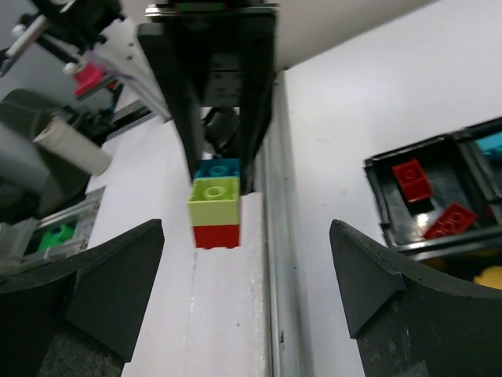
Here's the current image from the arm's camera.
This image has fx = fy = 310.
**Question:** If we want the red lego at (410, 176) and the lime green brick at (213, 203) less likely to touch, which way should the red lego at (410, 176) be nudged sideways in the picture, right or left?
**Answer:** Right.

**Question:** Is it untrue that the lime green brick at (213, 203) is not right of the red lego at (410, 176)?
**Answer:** No.

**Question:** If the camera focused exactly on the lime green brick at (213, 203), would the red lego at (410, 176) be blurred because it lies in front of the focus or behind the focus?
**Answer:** Behind the focus.

